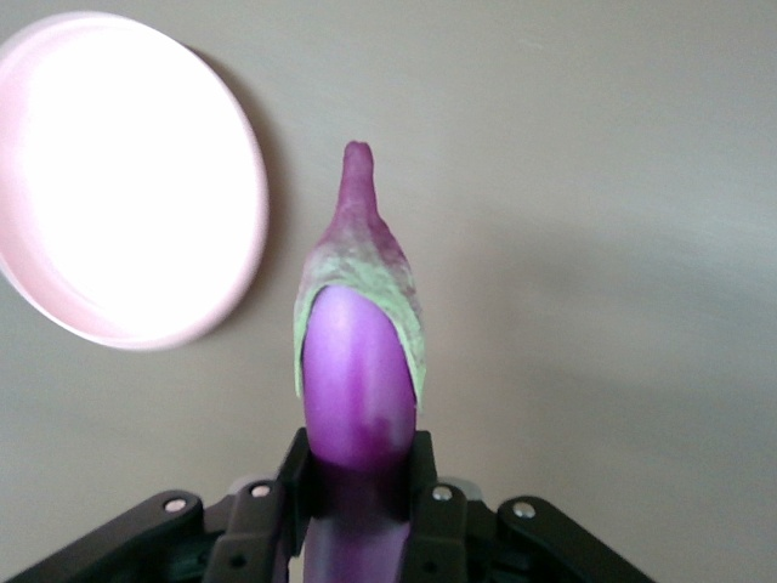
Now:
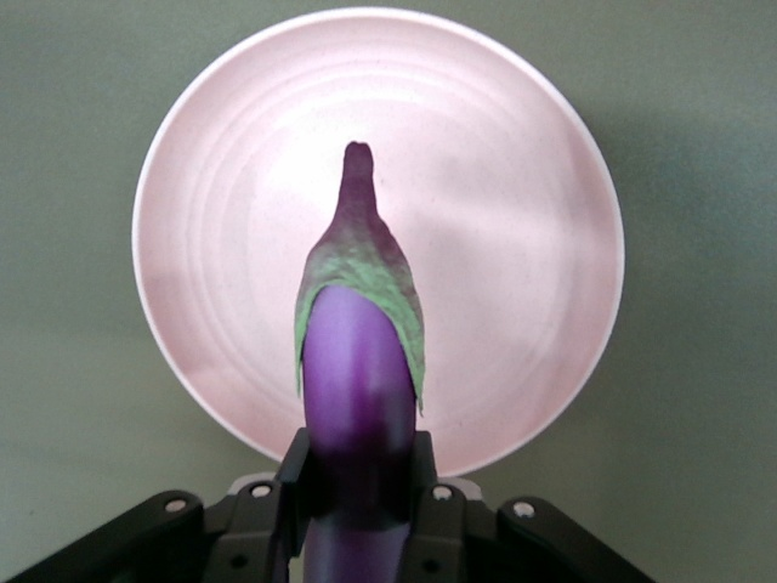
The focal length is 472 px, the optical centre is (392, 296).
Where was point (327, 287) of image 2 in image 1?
moved
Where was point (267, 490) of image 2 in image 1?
on the gripper
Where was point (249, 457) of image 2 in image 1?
[50, 332]
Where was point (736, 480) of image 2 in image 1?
hidden
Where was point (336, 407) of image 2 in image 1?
moved
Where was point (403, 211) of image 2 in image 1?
[144, 146]
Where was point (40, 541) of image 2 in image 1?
out of view
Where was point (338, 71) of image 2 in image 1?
[99, 51]
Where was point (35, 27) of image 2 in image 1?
out of view
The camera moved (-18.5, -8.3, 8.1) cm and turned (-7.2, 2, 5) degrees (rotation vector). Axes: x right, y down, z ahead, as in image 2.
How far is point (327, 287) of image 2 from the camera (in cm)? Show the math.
In image 1: it moved, so can't triangulate
Depth by eye ≈ 11.5 cm
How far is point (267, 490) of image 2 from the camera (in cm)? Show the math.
In image 1: it moves with the camera, so can't triangulate
Depth by eye ≈ 11.8 cm
